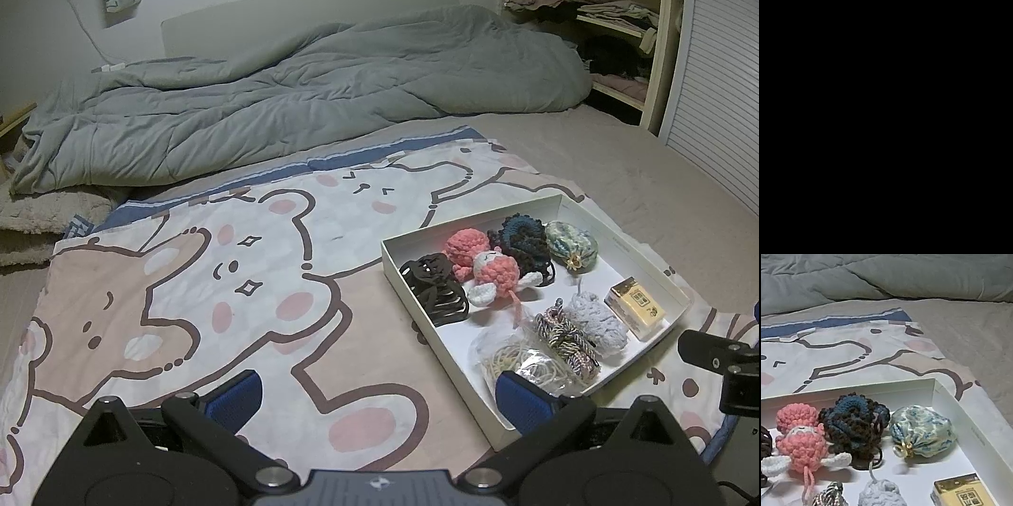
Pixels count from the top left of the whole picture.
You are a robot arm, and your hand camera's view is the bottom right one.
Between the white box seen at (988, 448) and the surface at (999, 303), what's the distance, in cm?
78.8 cm
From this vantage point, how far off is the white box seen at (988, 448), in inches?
15.7 in
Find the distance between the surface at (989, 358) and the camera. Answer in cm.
74.0 cm
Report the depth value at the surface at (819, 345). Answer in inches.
27.3 in
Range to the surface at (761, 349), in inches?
26.6 in
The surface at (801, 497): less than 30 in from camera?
yes
